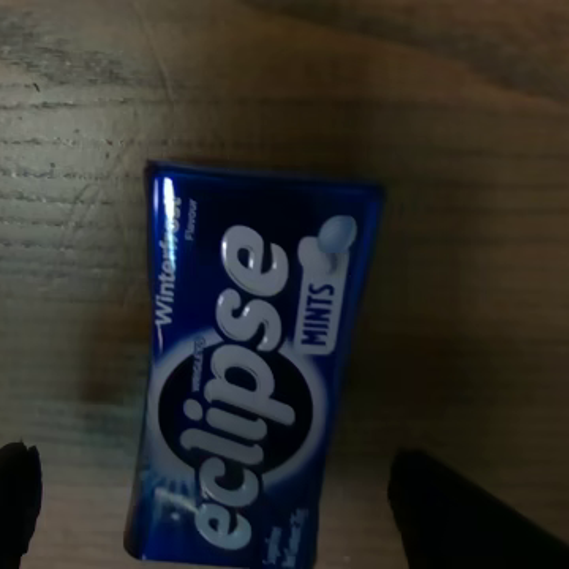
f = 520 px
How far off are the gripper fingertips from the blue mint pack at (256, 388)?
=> approximately 2.1 centimetres
